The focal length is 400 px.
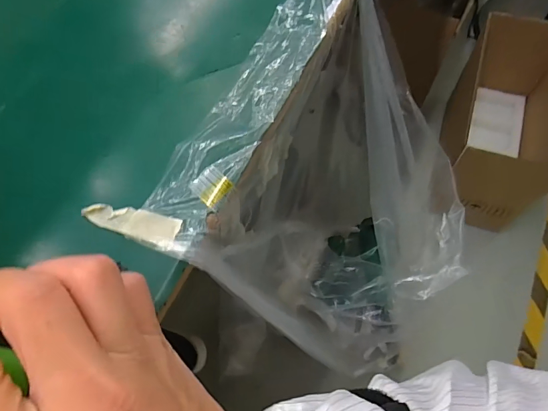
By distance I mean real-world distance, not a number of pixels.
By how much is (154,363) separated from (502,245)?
952 mm

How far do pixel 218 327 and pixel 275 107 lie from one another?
60.3cm

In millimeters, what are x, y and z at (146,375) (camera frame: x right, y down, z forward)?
(-46, 62, 145)

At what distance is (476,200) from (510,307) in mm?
257

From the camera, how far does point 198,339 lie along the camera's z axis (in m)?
0.738

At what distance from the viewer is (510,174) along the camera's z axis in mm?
788

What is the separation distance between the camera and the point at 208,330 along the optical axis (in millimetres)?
769

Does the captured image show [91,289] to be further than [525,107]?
No

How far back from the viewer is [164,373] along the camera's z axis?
0.156m

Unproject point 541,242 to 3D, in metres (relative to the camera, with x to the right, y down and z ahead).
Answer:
(0.663, 0.090, 0.959)

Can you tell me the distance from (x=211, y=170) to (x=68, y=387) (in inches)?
5.70

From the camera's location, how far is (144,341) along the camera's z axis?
0.158 meters

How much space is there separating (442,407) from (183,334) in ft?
1.989

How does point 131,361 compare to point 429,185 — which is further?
point 429,185

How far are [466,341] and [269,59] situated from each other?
0.832 m

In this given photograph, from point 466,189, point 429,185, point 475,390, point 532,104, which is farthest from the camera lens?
point 532,104

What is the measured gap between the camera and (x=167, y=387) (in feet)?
0.496

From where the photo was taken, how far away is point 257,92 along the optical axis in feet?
0.887

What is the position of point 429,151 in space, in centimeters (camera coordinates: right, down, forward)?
(18.9, -6.6, 47.6)

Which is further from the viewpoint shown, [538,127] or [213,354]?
[538,127]

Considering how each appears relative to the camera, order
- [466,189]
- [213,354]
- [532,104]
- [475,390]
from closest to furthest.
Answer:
[475,390]
[213,354]
[466,189]
[532,104]

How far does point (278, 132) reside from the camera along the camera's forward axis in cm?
28.4

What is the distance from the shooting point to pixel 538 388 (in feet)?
0.749
